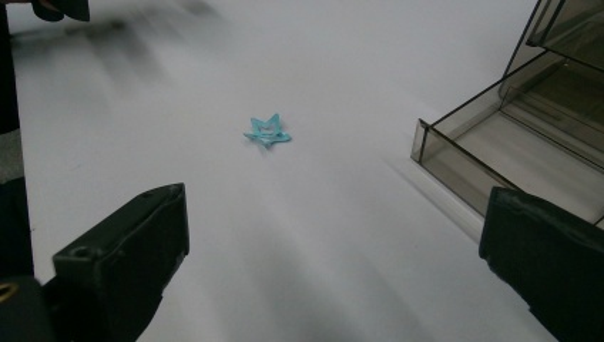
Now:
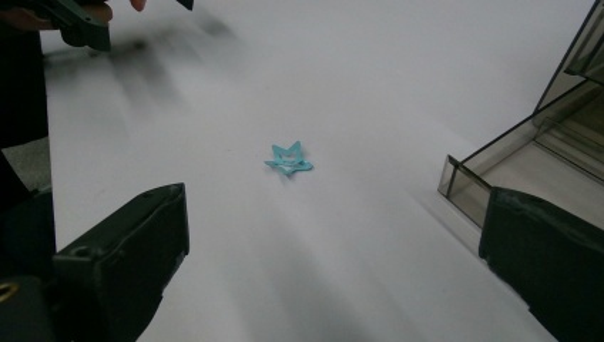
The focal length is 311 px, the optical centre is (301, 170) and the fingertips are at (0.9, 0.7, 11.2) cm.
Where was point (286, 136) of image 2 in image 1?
[265, 110]
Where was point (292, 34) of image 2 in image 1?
[274, 15]
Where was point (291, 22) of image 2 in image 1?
[273, 3]
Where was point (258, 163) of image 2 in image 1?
[237, 135]
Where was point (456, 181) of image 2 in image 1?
[427, 147]
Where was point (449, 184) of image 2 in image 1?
[420, 150]
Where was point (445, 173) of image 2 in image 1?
[416, 139]
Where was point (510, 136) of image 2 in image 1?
[476, 104]
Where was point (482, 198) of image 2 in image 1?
[454, 164]
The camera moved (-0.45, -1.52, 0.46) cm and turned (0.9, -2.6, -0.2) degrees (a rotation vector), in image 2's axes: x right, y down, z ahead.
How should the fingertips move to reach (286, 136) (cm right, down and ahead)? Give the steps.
Same point in image 1: (265, 110)
Lens distortion: small
Without the rotation = (265, 110) rotated by (-0.9, 2.6, 0.2) degrees = (280, 115)
Shift in y = 115 - 136 = -21 px
Pixels from centre = 115 - 170 = -55 px
Depth = (focal length * move down - pixels from centre * move ahead) / shift = (311 * (-1.52) - (-55) * 0.46) / (-21) = (-472.72 - (-25.3)) / (-21) = -447.42 / (-21) = 21.3 cm
Right of the camera = (x - centre x) * depth / focal length = (286 - 301) * 21.3 / 311 = -1.0 cm
Down from the camera = (y - centre y) * depth / focal length = (136 - 170) * 21.3 / 311 = -2.3 cm
From the fingertips = (right, down, depth) - fingertips = (-1.0, -2.3, 21.3) - (0.9, 0.7, 11.2) = (-1.9, -3.0, 10.1) cm
If I closed now, would that point be between the fingertips? no
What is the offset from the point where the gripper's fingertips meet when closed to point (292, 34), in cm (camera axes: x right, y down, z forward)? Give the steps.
Same point in image 1: (274, 15)
Lens distortion: small
Without the rotation = (274, 15) rotated by (-0.9, 2.6, 0.2) degrees = (289, 21)
Shift in y = 21 - 34 = -13 px
Pixels from centre = 21 - 170 = -149 px
Depth = (focal length * move down - pixels from centre * move ahead) / shift = (311 * (-1.52) - (-149) * 0.46) / (-13) = (-472.72 - (-68.54)) / (-13) = -404.18 / (-13) = 31.1 cm
Right of the camera = (x - centre x) * depth / focal length = (292 - 301) * 31.1 / 311 = -0.9 cm
Down from the camera = (y - centre y) * depth / focal length = (34 - 170) * 31.1 / 311 = -13.6 cm
From the fingertips = (right, down, depth) - fingertips = (-0.9, -13.6, 31.1) - (0.9, 0.7, 11.2) = (-1.8, -14.3, 19.9) cm
If I closed now, would that point be between the fingertips? no
